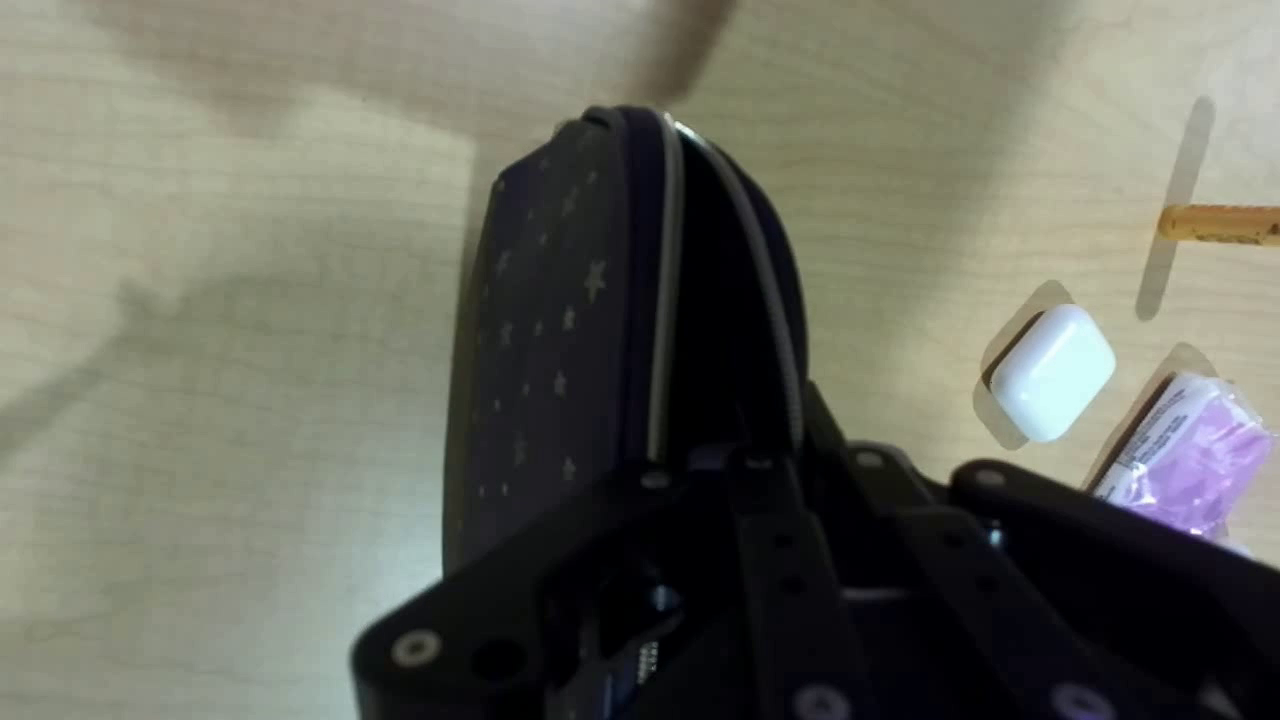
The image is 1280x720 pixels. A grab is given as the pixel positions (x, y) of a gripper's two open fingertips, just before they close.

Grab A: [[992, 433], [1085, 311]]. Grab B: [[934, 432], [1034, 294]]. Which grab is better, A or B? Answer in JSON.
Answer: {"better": "A", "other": "slips"}

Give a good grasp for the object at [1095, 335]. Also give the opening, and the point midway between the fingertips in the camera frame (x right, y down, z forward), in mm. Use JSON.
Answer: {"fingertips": [[982, 440], [1074, 283]], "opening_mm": 77, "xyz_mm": [163, 0, 311]}

